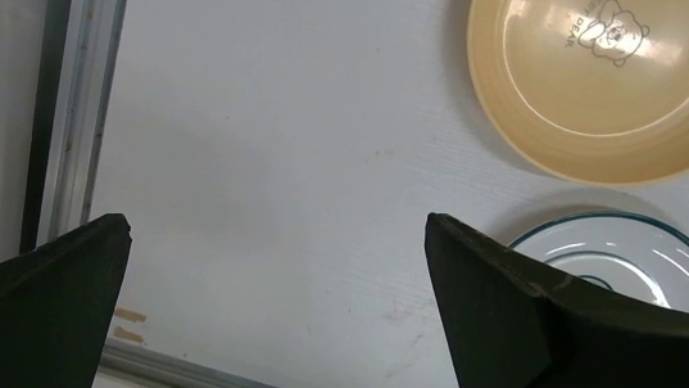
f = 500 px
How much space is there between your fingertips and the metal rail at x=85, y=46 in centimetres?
Right now, the metal rail at x=85, y=46 is 29.9 centimeters from the gripper tips.
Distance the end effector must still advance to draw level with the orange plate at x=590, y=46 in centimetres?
The along-axis distance from the fingertips to the orange plate at x=590, y=46 works out to 18.5 centimeters.
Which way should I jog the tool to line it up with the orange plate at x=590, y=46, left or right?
Measured against the claw, the orange plate at x=590, y=46 lies right.
